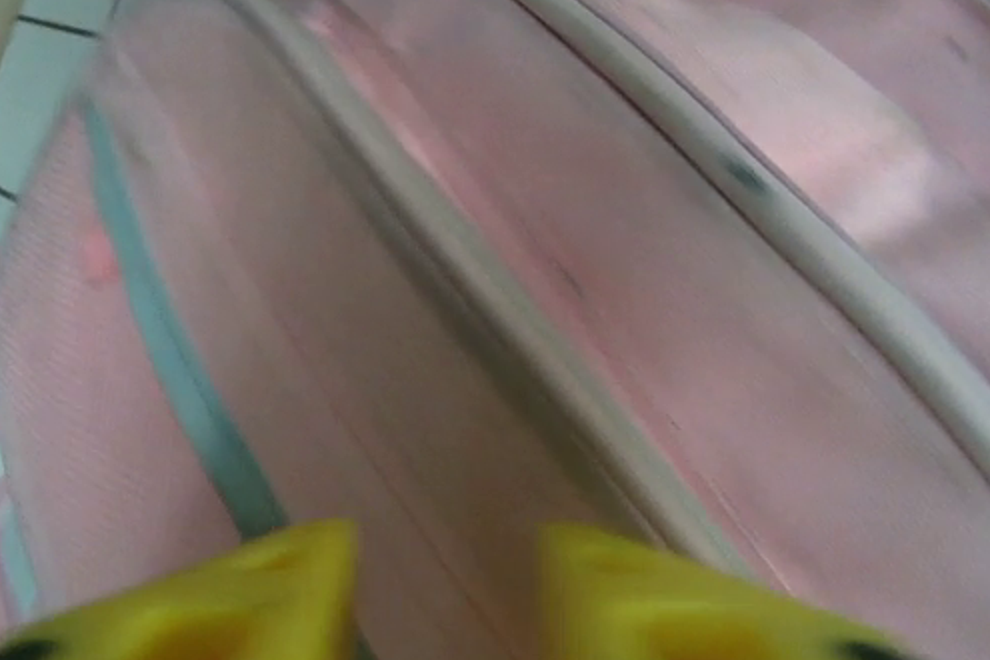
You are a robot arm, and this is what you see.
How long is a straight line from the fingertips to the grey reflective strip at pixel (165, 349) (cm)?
Approximately 7.1 centimetres.
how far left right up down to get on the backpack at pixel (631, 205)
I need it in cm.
Right 2.7 centimetres / up 3.1 centimetres.
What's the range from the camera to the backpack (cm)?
Approximately 11.3 centimetres.
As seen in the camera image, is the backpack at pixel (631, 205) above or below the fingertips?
Above.
